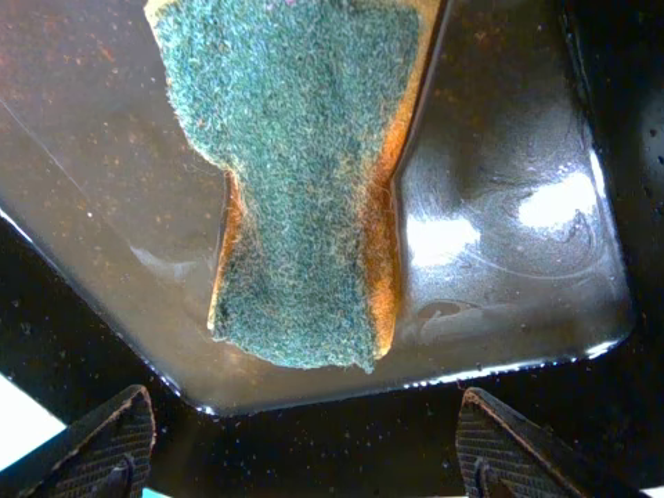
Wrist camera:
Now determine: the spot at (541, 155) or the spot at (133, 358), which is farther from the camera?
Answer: My answer is the spot at (133, 358).
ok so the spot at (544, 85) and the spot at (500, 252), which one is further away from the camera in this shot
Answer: That's the spot at (500, 252).
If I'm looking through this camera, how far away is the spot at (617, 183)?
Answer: About 10.1cm from the camera.
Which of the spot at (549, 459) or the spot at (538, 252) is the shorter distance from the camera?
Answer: The spot at (549, 459) sits closer.
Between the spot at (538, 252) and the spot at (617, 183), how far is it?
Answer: About 2.6cm.
